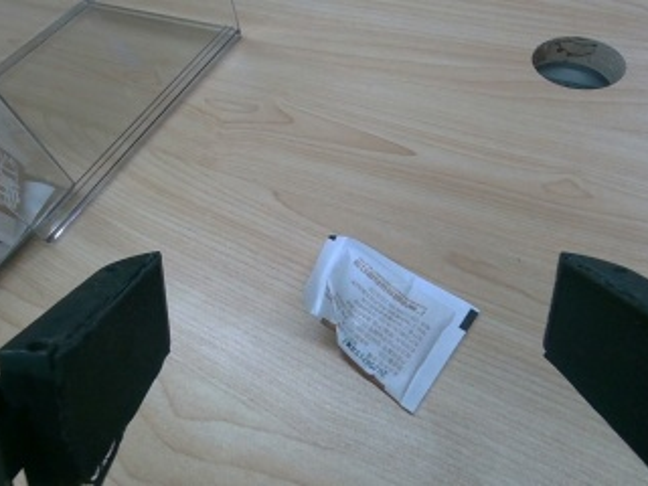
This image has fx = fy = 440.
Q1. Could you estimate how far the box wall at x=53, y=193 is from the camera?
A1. 22.3 centimeters.

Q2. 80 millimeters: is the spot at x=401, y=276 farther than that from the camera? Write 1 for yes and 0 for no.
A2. 1

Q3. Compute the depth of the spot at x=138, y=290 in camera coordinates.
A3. The camera is 8.0 centimeters from the spot at x=138, y=290.

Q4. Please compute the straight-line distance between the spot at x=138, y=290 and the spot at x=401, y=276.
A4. Estimated: 12.6 centimeters.

